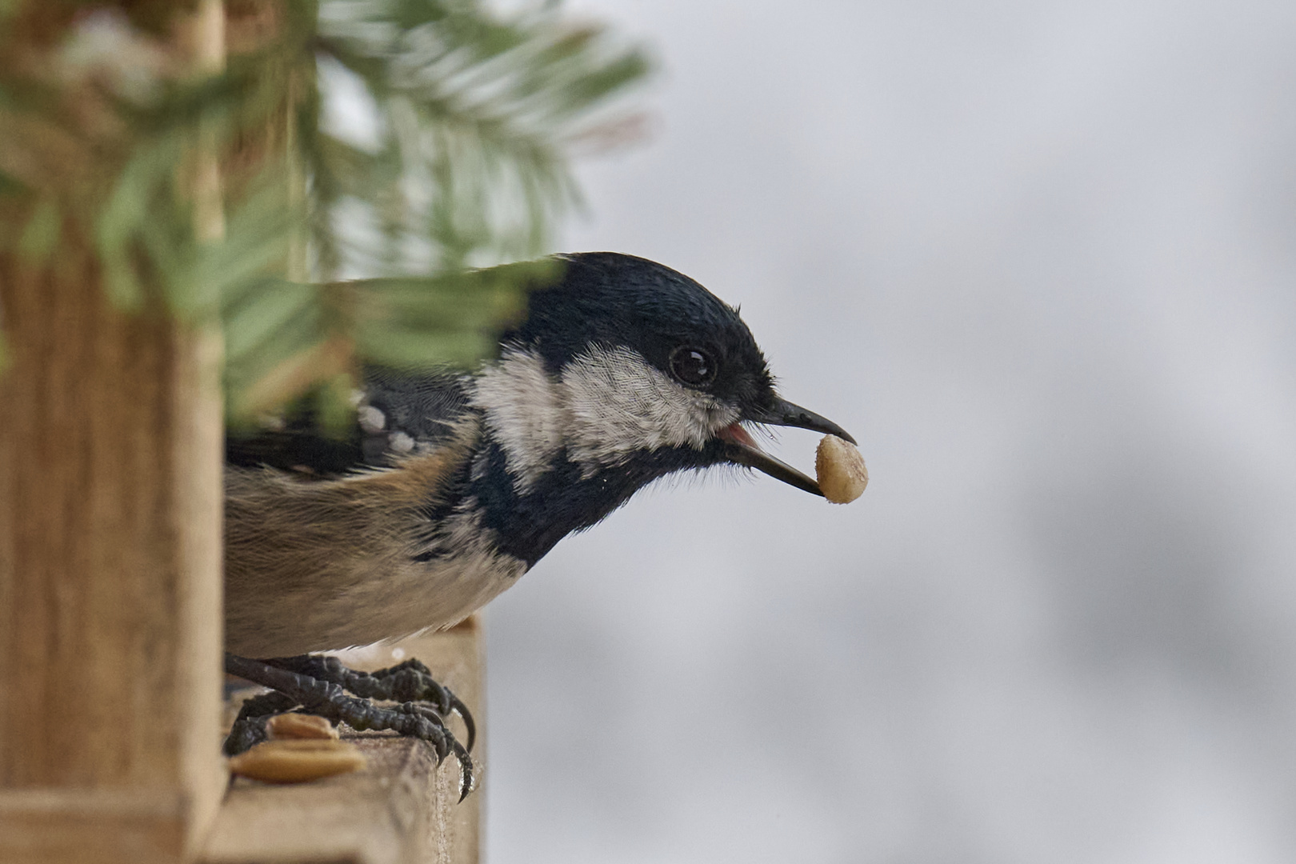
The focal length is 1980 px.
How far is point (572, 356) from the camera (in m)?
0.235
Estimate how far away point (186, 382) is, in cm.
14.9
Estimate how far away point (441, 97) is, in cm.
13.3
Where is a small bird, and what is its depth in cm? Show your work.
Location: (474, 486)
Endpoints: (226, 646), (734, 315)
Size in pixels = sqrt((734 - 226)**2 + (646 - 315)**2) = 606 px
Physical size ~ 6.7 cm
Depth = focal length * physical size / size in pixels = 1980 * 6.7 / 606 = 21.9 cm
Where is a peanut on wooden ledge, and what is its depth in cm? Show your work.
Location: (297, 759)
Endpoints: (230, 765), (363, 755)
Size in pixels = sqrt((363 - 230)**2 + (765 - 755)**2) = 133 px
Physical size ~ 1.2 cm
Depth = focal length * physical size / size in pixels = 1980 * 1.2 / 133 = 17.9 cm
